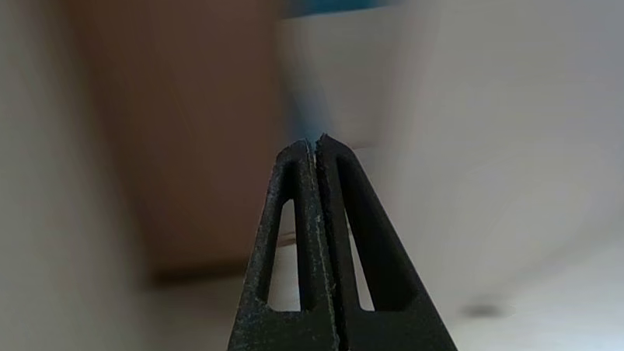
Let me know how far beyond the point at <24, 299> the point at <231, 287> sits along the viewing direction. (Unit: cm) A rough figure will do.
66

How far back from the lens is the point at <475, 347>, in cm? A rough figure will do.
94

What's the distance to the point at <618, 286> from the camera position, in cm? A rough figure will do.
102

